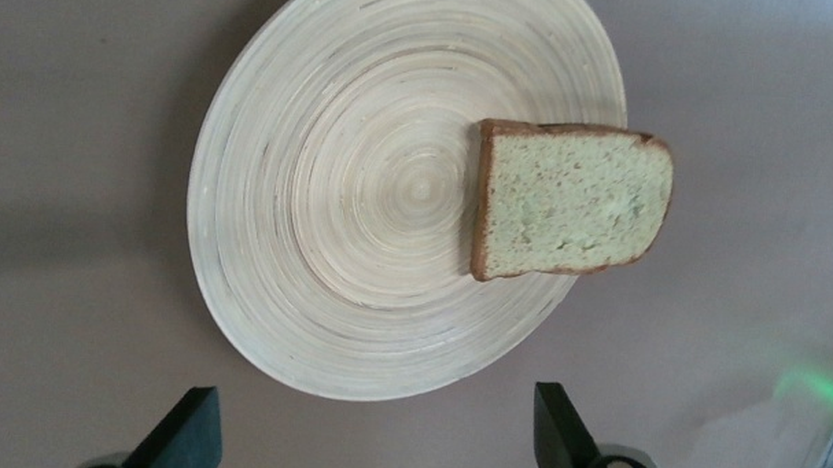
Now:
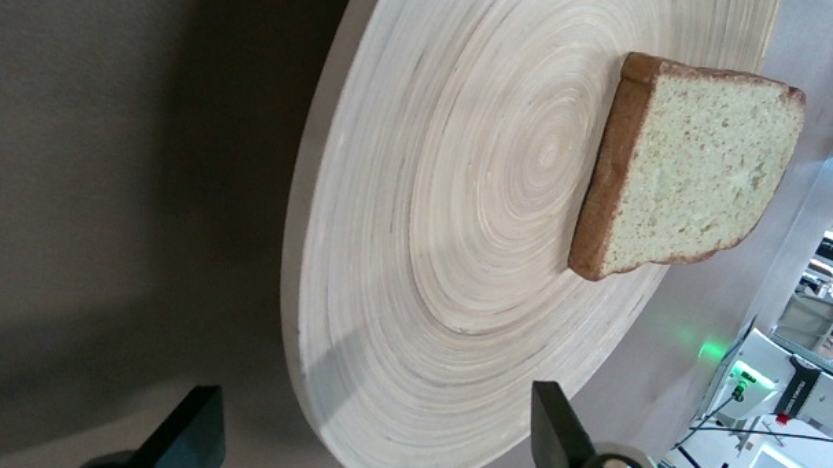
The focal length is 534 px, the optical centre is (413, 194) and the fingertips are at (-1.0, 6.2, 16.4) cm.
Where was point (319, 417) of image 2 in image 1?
[221, 324]
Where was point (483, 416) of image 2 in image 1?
[390, 366]
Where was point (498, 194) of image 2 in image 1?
[377, 216]
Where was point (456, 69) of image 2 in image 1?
[306, 146]
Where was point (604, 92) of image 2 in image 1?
[467, 147]
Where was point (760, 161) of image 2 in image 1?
[634, 194]
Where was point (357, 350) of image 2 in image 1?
[256, 297]
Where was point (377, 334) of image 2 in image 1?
[276, 292]
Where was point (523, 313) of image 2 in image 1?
[428, 300]
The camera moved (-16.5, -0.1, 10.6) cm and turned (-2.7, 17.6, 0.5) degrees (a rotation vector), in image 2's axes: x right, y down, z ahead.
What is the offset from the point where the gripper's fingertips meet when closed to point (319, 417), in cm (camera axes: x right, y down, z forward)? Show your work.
Same point in image 1: (221, 324)
Lens distortion: small
Without the rotation = (221, 324) rotated by (2.7, -17.6, -0.5) degrees = (10, 321)
Parallax in x = 10 - 319 = -309 px
Pixels from centre = 10 - 413 = -403 px
Depth = (focal length · move right - pixels from centre · move ahead) / parallax = (534 · (-16.5) - (-403) · 10.6) / (-309) = (-8811 - (-4271.8)) / (-309) = -4539.2 / (-309) = 14.7 cm
Right of the camera = (x - centre x) · depth / focal length = (319 - 413) · 14.7 / 534 = -2.6 cm
Down from the camera = (y - centre y) · depth / focal length = (417 - 194) · 14.7 / 534 = 6.1 cm
From the fingertips = (right, down, depth) - fingertips = (-2.6, 6.1, 14.7) - (-1.0, 6.2, 16.4) = (-1.6, -0.1, -1.7) cm
Would closing now pinch that exact spot? yes
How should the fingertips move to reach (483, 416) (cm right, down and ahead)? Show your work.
Same point in image 1: (390, 366)
Lens distortion: small
Without the rotation = (390, 366) rotated by (2.7, -17.6, -0.5) degrees = (221, 349)
Parallax in x = 221 - 483 = -262 px
Pixels from centre = 221 - 413 = -192 px
Depth = (focal length · move right - pixels from centre · move ahead) / parallax = (534 · (-16.5) - (-192) · 10.6) / (-262) = (-8811 - (-2035.2)) / (-262) = -6775.8 / (-262) = 25.9 cm
Right of the camera = (x - centre x) · depth / focal length = (483 - 413) · 25.9 / 534 = 3.4 cm
Down from the camera = (y - centre y) · depth / focal length = (416 - 194) · 25.9 / 534 = 10.8 cm
From the fingertips = (right, down, depth) - fingertips = (3.4, 10.8, 25.9) - (-1.0, 6.2, 16.4) = (4.4, 4.6, 9.5) cm
Would closing now pinch that exact spot? no
